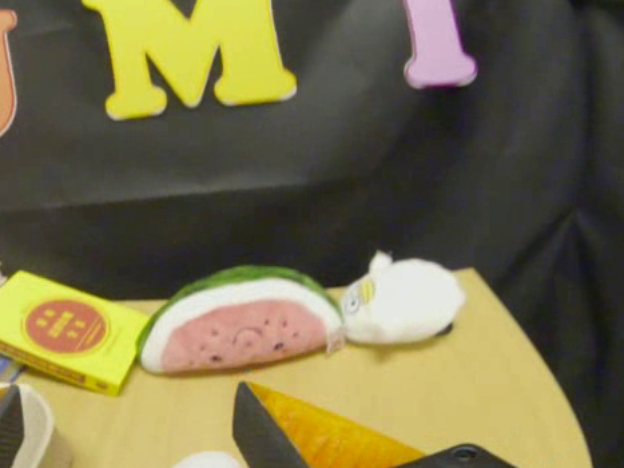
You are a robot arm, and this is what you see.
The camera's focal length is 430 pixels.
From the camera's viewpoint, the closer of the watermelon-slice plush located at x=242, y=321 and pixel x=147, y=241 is the watermelon-slice plush located at x=242, y=321.
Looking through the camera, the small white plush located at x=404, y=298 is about 0.615 m away.
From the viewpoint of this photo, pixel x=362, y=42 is 0.683 m away.
